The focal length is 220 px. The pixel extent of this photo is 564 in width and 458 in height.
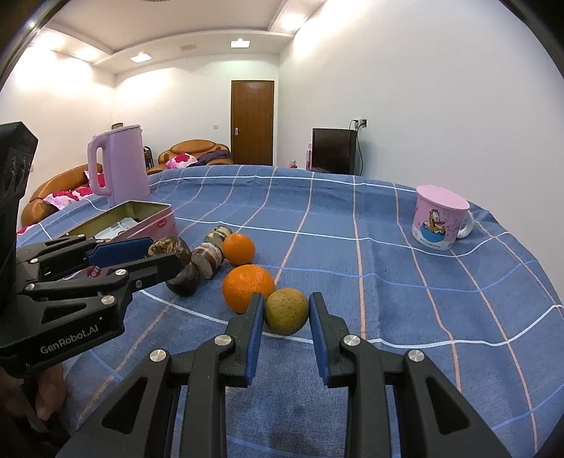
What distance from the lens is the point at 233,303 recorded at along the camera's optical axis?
171 millimetres

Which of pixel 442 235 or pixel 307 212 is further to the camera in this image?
pixel 307 212

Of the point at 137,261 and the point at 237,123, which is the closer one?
the point at 137,261

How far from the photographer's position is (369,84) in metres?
1.239

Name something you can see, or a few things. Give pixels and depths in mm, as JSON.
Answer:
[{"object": "yellow-green fruit", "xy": [286, 311], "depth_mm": 108}, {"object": "blue checked tablecloth", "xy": [388, 282], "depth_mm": 221}, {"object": "cartoon mug", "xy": [441, 220], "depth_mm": 268}]

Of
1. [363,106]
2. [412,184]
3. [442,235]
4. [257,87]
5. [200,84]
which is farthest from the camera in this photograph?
[257,87]

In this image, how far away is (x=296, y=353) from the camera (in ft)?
0.483

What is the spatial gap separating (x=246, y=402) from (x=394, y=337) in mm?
127

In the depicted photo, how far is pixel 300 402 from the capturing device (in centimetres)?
11.2

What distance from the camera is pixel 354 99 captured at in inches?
58.27

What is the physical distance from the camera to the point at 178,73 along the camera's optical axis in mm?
2930

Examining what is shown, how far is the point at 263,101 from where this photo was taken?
3755 millimetres

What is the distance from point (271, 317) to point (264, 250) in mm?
174

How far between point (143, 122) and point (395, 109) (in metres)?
4.410

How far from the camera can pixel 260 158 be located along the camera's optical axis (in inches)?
170.22

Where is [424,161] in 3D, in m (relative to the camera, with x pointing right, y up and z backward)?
(0.789, 0.458, -0.976)

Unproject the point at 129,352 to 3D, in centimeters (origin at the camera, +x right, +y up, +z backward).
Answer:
(-12.8, -9.1, -12.8)

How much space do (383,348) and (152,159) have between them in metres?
4.615
